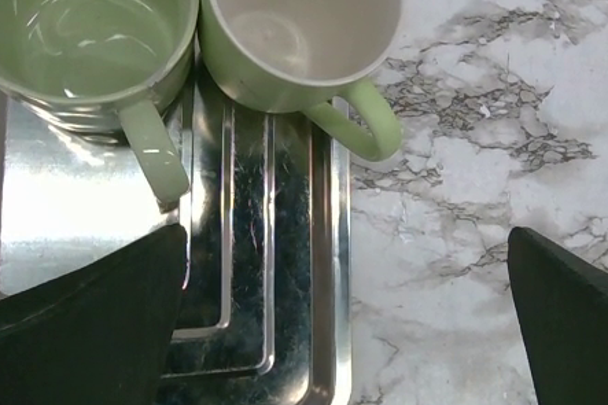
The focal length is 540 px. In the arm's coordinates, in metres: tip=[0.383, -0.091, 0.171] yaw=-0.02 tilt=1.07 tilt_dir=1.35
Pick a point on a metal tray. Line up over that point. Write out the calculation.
Metal tray: at (298, 385)
Spot straight below the gripper: (261, 248)
Error right in the picture ≈ 0.022 m
Error up in the picture ≈ -0.073 m
Picture right, in the arm's axes = (cos(yaw), sin(yaw)) = (cos(-0.02), sin(-0.02)) = (1.000, -0.020)
Picture up, in the arm's axes = (-sin(yaw), cos(yaw)) = (0.020, 1.000)
Move = error right × picture right + error up × picture up = 0.022 × (1.000, -0.020) + (-0.073) × (0.020, 1.000) = (0.021, -0.073) m
New position = tip + move = (0.383, -0.091) + (0.021, -0.073) = (0.404, -0.164) m
Length of the move = √(0.021² + (-0.073)²) = 0.076 m
Lined up before moving (within 0.02 m)? 0.076 ≥ 0.02, so no
